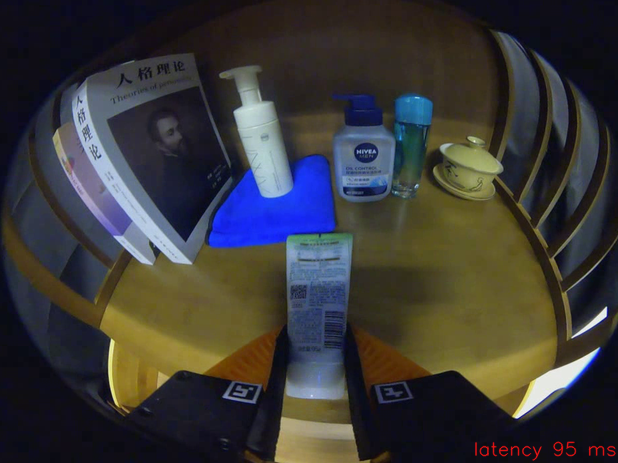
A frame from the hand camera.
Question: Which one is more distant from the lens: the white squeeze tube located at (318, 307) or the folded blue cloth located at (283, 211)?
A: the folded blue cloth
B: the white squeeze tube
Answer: A: the folded blue cloth

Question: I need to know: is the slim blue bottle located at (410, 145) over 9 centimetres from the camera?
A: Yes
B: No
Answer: A: Yes

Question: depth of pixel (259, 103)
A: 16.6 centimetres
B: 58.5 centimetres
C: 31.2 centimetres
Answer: A: 16.6 centimetres

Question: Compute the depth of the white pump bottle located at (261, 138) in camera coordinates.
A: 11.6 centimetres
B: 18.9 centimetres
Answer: B: 18.9 centimetres

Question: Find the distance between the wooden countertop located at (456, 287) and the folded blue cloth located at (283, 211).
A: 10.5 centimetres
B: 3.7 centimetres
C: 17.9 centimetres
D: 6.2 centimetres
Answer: C: 17.9 centimetres

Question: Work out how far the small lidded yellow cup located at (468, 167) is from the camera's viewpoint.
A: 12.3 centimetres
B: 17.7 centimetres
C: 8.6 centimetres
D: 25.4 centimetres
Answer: B: 17.7 centimetres

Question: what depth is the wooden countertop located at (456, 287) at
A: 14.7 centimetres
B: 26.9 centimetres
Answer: A: 14.7 centimetres

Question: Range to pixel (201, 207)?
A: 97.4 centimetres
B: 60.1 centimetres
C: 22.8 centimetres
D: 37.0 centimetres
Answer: C: 22.8 centimetres

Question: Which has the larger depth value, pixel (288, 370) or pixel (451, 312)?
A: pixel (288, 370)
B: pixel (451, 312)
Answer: B: pixel (451, 312)

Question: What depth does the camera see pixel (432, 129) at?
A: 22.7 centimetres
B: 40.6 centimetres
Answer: A: 22.7 centimetres

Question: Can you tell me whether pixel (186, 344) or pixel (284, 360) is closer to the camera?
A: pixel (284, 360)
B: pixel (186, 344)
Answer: A: pixel (284, 360)

